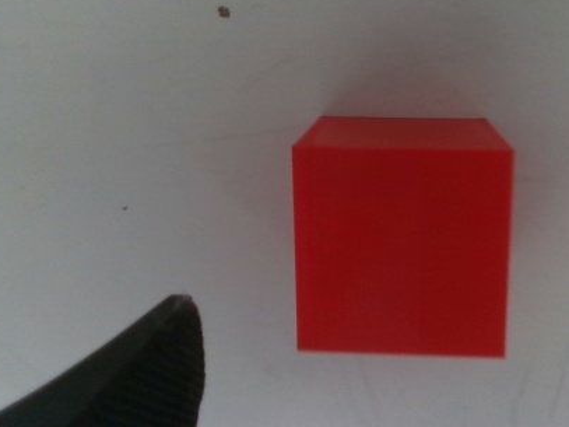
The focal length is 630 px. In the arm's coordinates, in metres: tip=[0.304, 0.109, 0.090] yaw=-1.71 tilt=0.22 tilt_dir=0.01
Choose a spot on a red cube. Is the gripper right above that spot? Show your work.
Red cube: at (401, 234)
Spot straight below the gripper: (389, 316)
Offset right in the picture ≈ 0.003 m
Offset up in the picture ≈ 0.018 m
Picture right, in the arm's axes = (cos(yaw), sin(yaw)) = (cos(-1.71), sin(-1.71)) = (-0.139, -0.990)
Picture up, in the arm's axes = (-sin(yaw), cos(yaw)) = (0.990, -0.139)
Move = offset right * picture right + offset up * picture up = 0.003 * (-0.139, -0.990) + 0.018 * (0.990, -0.139) = (0.017, -0.005) m
Target = tip + move = (0.304, 0.109) + (0.017, -0.005) = (0.321, 0.104) m
Distance to move = sqrt(0.017^2 + (-0.005)^2) = 0.018 m
Lined up (within 0.02 m)? 0.018 < 0.02, so yes
